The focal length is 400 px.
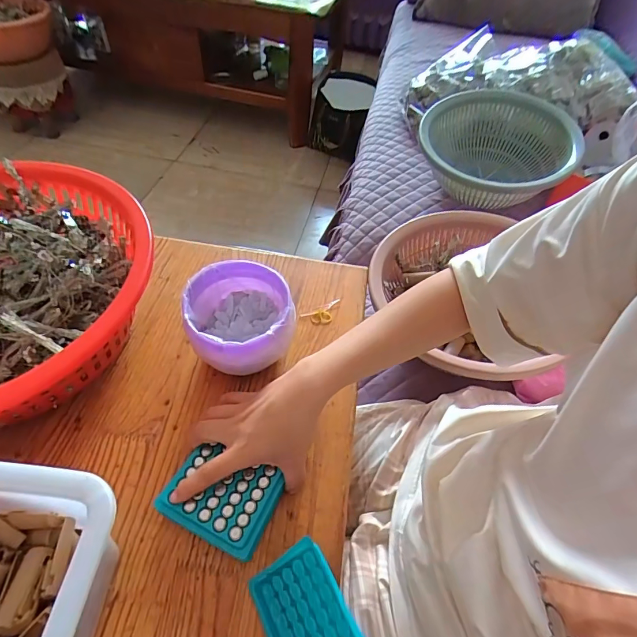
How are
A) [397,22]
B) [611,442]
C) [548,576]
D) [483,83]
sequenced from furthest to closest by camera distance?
1. [397,22]
2. [483,83]
3. [548,576]
4. [611,442]

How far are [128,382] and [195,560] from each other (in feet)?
0.643

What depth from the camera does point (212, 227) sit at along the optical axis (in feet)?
4.675

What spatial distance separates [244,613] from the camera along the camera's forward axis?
12.80 inches

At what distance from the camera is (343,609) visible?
0.275 m

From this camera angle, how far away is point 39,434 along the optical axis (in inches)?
15.72

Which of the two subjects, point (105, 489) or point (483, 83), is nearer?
point (105, 489)

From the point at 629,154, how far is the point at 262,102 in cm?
134.1

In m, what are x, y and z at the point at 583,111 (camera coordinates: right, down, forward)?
(0.510, -0.400, 0.770)

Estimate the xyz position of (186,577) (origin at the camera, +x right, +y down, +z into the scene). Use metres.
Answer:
(-0.112, 0.219, 0.338)

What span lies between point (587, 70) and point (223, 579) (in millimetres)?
1037

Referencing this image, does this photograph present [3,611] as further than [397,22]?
No

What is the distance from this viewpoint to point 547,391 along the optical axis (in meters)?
0.509

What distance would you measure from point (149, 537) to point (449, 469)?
28.3 cm

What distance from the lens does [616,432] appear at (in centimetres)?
22.7

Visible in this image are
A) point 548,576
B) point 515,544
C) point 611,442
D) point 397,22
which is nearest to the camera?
point 611,442

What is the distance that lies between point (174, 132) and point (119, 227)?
1399 mm

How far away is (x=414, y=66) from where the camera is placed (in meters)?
1.191

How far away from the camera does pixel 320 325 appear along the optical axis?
1.637 feet

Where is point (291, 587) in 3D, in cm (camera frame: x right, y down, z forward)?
(-2.1, 20.7, 30.7)

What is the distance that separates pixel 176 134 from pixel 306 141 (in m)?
0.539

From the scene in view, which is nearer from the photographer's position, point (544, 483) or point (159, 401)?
point (544, 483)

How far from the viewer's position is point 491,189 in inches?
25.99
